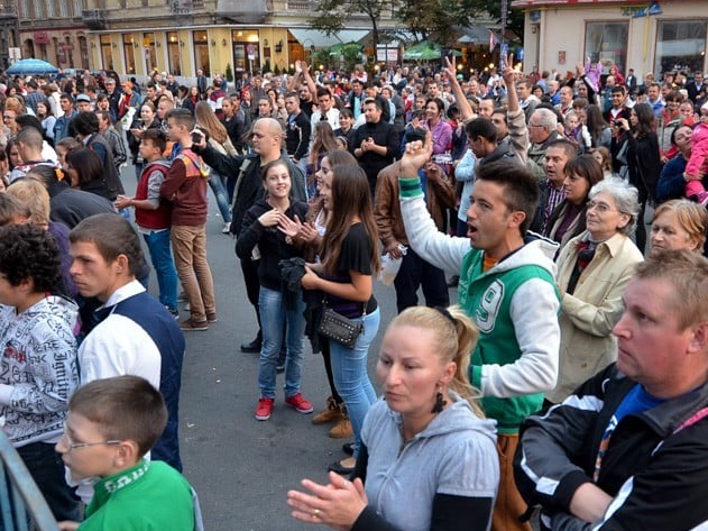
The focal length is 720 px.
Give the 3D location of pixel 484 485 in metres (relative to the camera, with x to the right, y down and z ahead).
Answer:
(0.37, 0.62, 2.03)

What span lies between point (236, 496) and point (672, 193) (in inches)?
197

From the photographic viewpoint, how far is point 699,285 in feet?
5.98

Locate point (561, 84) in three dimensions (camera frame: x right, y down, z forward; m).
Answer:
(4.64, -4.03, 15.99)

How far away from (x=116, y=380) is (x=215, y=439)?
115 inches

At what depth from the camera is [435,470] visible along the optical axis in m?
2.07

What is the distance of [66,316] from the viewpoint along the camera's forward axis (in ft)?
10.2

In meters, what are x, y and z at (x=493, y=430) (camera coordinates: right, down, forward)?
(0.42, 0.50, 2.19)

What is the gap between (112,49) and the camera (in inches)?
2199

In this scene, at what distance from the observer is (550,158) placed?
5.31 meters

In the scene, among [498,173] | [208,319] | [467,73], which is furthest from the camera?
[467,73]

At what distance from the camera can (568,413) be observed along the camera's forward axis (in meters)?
2.13

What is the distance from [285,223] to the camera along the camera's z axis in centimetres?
461

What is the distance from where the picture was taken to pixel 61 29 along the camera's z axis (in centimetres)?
5985

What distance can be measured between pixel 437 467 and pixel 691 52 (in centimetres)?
3390

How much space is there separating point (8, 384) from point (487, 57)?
140 feet

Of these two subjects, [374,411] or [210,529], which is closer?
[374,411]

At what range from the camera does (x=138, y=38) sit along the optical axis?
5324 cm

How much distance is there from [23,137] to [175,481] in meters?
5.44

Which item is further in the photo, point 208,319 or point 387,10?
point 387,10

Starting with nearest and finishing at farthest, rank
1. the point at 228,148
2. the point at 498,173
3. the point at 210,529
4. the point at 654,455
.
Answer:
the point at 654,455 → the point at 498,173 → the point at 210,529 → the point at 228,148

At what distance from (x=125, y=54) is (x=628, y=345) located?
5789 centimetres

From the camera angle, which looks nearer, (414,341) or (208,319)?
(414,341)
